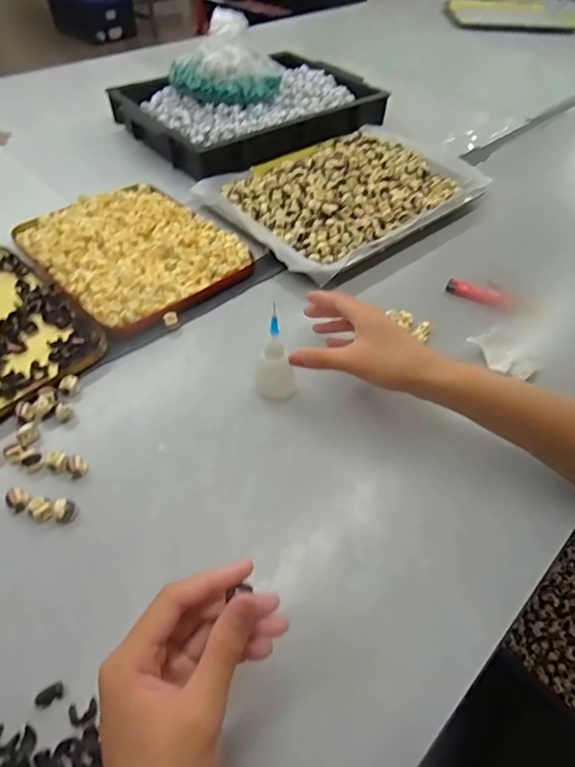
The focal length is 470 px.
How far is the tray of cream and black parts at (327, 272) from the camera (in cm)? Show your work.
Endpoints: (191, 193), (490, 180)
True span ≈ 41.6 cm
Span in pixels = √((490 - 191)² + (193 - 180)²) = 299 px
Depth = focal length × true span / span in pixels = 470 × 41.6 / 299 = 65.4 cm
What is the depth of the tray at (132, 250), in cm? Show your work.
Endpoints: (12, 231), (252, 268)
True span ≈ 28.8 cm
Span in pixels = √((252 - 12)² + (268 - 231)²) = 243 px
Depth = focal length × true span / span in pixels = 470 × 28.8 / 243 = 55.7 cm
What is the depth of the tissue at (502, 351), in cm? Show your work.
Endpoints: (471, 336), (532, 381)
True span ≈ 7.7 cm
Span in pixels = √((532 - 471)² + (381 - 336)²) = 76 px
Depth = focal length × true span / span in pixels = 470 × 7.7 / 76 = 47.6 cm
